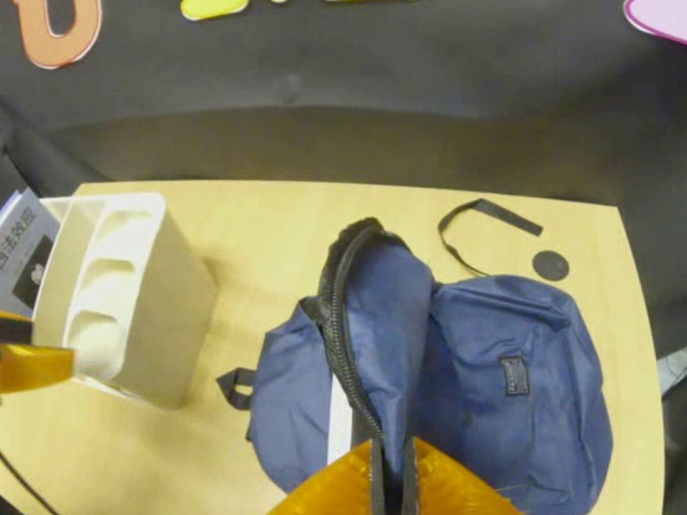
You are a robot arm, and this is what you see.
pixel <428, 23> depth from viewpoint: 0.39 m
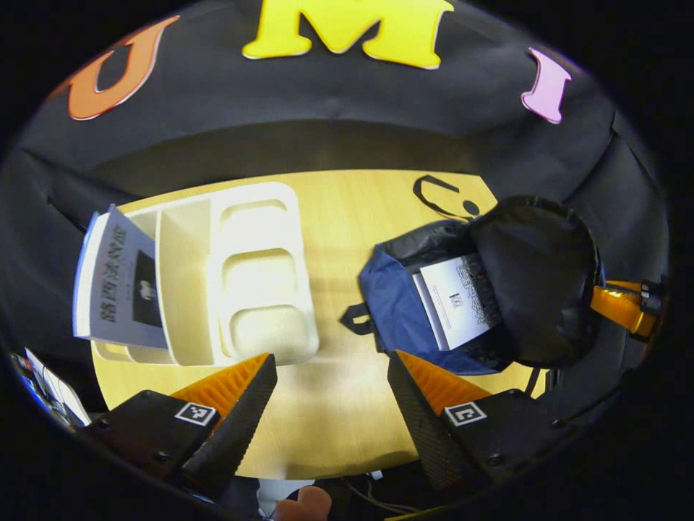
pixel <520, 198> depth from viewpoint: 0.21 m
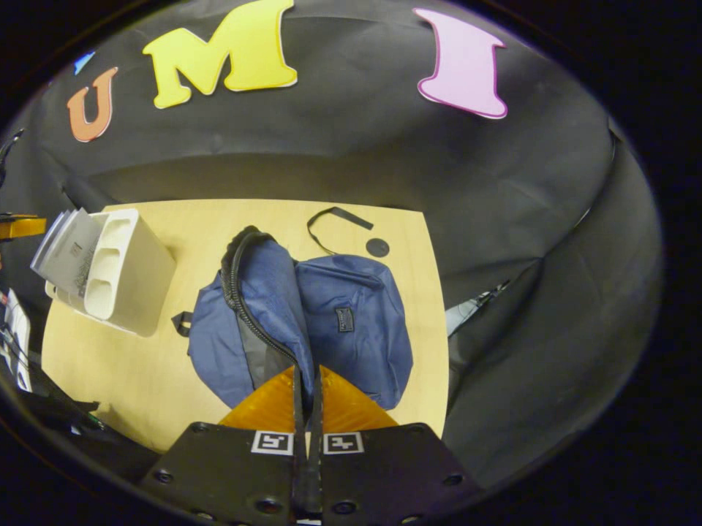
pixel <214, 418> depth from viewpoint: 0.29 m
